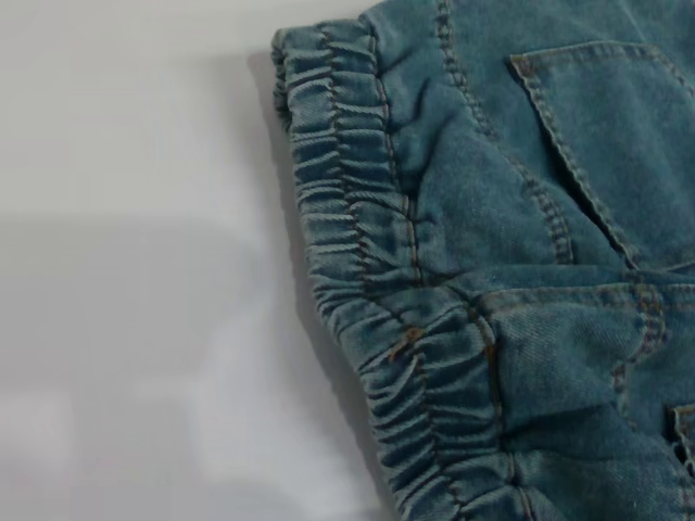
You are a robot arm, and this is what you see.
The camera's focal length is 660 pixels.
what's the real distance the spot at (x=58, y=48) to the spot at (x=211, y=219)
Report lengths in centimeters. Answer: 8.5 cm.
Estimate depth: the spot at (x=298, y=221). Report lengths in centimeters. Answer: 26.5 cm.
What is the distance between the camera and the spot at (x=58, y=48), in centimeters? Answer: 24.9 cm.
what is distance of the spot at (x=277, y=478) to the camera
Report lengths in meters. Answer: 0.224 m.
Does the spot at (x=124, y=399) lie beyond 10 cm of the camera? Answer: Yep.
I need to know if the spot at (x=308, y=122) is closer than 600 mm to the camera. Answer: Yep.
